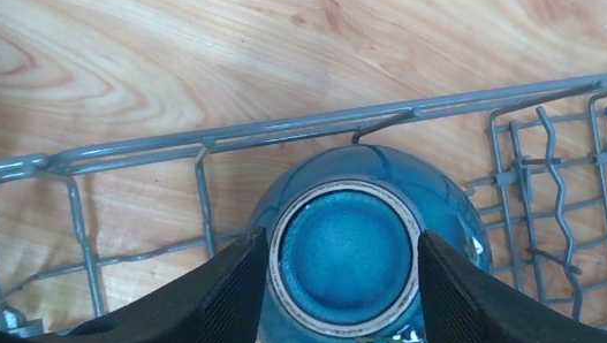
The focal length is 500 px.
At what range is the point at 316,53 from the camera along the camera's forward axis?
0.940ft

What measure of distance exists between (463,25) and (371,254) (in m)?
0.196

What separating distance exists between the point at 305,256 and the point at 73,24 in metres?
0.171

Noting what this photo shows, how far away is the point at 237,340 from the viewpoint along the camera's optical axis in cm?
10.7

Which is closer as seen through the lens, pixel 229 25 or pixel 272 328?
pixel 272 328

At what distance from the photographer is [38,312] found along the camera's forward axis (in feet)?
0.805

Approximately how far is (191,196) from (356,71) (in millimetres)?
118

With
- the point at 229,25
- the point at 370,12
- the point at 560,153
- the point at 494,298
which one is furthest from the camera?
the point at 560,153

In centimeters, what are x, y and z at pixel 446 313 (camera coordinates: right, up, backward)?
(3.0, -3.0, -10.2)

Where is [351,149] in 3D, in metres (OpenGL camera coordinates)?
(0.022, 0.010, -0.224)

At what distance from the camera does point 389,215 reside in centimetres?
18.6

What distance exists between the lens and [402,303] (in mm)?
175

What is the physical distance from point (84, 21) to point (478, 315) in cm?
24.4

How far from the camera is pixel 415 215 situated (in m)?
0.188

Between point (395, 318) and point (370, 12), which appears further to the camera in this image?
point (370, 12)

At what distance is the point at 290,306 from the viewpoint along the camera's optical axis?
0.587 ft

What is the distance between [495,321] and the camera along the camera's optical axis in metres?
0.077

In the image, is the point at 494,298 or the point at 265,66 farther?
the point at 265,66

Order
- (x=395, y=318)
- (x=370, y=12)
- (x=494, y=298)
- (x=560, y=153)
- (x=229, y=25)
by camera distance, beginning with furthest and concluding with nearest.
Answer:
(x=560, y=153)
(x=370, y=12)
(x=229, y=25)
(x=395, y=318)
(x=494, y=298)

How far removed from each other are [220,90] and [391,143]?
0.338 ft

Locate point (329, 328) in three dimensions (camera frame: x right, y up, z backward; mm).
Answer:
(10, -56, -176)

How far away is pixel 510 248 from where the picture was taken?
0.311m

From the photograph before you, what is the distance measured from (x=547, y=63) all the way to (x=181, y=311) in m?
0.321
